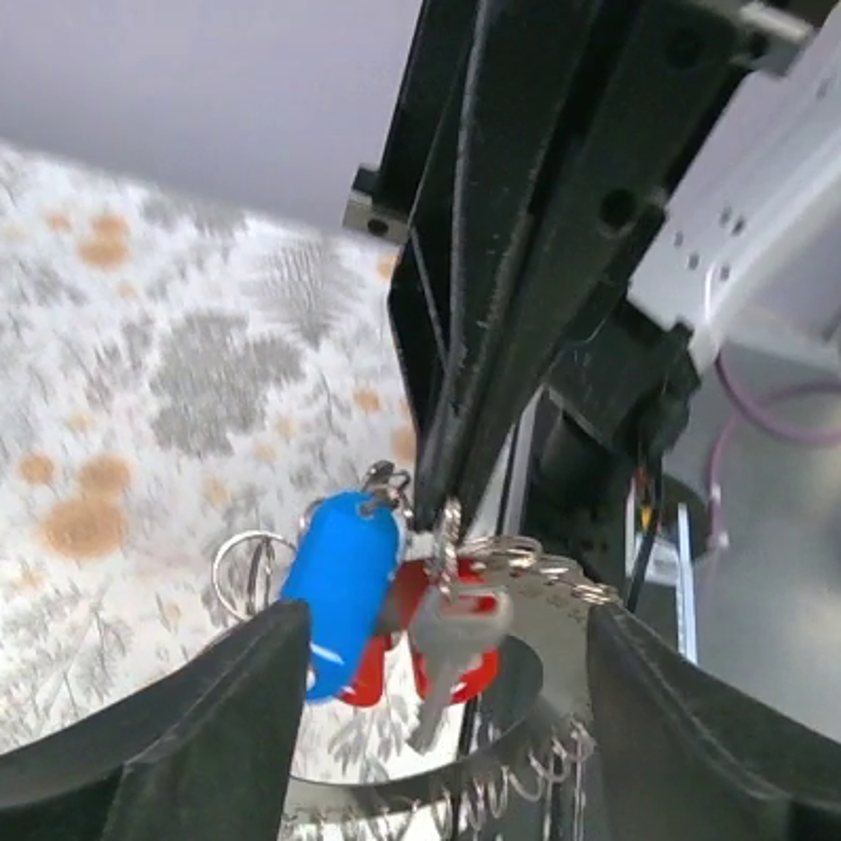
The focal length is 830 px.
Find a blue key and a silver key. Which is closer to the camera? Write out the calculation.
Blue key: at (347, 554), depth ≈ 17.7 cm
Silver key: at (451, 632), depth ≈ 19.8 cm
Compare the depths: 17.7 < 19.8
Closer: blue key
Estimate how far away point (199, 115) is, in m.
0.735
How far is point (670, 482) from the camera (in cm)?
60.3
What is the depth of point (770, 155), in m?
0.445
